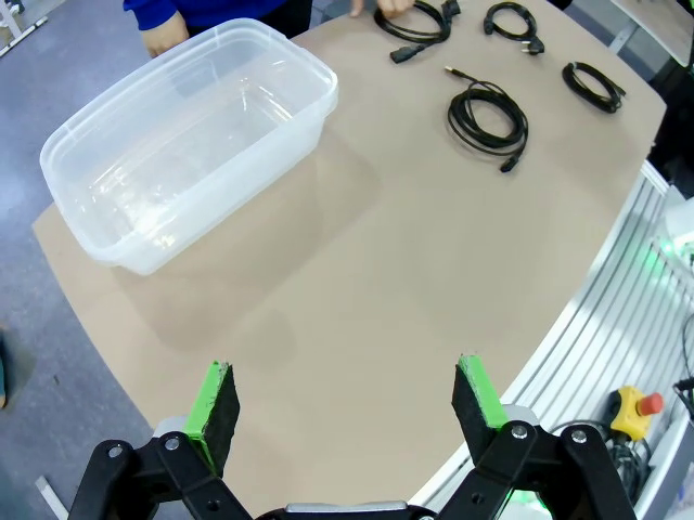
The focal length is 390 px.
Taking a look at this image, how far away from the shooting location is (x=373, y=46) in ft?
1.960

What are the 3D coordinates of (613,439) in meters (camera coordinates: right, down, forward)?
(0.476, 0.306, 0.535)

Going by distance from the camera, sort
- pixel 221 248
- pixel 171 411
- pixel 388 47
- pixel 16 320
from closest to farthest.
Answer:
1. pixel 171 411
2. pixel 221 248
3. pixel 388 47
4. pixel 16 320

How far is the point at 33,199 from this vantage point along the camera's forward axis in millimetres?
1391

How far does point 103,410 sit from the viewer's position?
45.74 inches

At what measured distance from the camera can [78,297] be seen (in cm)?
40.9

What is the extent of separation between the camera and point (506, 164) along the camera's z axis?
1.717 ft

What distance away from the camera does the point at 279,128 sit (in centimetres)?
37.7

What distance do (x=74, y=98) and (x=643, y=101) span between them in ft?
7.870

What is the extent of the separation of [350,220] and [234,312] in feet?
0.582

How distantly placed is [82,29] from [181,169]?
247.7 centimetres

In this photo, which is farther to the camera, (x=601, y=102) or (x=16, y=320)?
(x=16, y=320)

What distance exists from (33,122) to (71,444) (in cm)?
165.1

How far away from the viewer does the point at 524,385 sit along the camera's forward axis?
577 millimetres

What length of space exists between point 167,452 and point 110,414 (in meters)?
1.422

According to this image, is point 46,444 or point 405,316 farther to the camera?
point 46,444

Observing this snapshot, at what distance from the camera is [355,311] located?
0.441 meters

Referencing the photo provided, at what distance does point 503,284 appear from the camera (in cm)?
47.2

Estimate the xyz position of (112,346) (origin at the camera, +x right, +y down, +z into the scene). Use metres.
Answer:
(-0.272, 0.092, 0.396)

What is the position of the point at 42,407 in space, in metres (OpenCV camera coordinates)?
(-1.166, 0.543, 1.119)

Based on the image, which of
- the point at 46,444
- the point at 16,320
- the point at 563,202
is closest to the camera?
the point at 563,202

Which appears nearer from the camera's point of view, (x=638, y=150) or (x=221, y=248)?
(x=221, y=248)

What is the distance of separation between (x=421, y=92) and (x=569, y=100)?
12.45 inches
